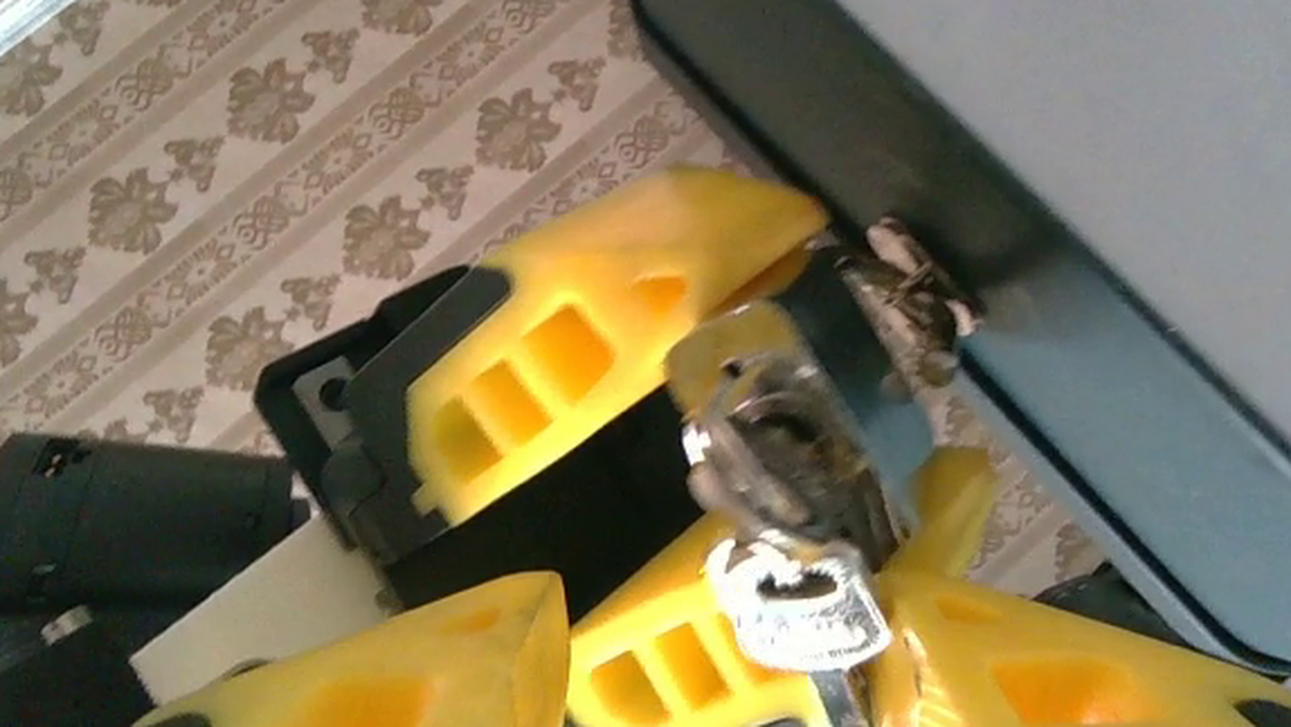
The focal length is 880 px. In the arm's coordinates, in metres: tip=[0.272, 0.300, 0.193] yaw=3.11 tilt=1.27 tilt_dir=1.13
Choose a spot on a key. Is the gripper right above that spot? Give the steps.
Key: pixel (804, 611)
Spot straight below the gripper: (887, 462)
Error right in the picture ≈ 0.004 m
Error up in the picture ≈ 0.011 m (measured in the arm's xy plane; from this camera angle, the point appears below the landing spot)
Picture right, in the arm's axes = (cos(yaw), sin(yaw)) = (cos(3.11), sin(3.11)) = (-1.000, 0.032)
Picture up, in the arm's axes = (-sin(yaw), cos(yaw)) = (-0.032, -1.000)
Move = error right × picture right + error up × picture up = 0.004 × (-1.000, 0.032) + 0.011 × (-0.032, -1.000) = (-0.004, -0.011) m
New position = tip + move = (0.272, 0.300) + (-0.004, -0.011) = (0.268, 0.289) m
Distance to move = √((-0.004)² + (-0.011)²) = 0.012 m
Lined up (within 0.02 m)? 0.012 < 0.02, so yes
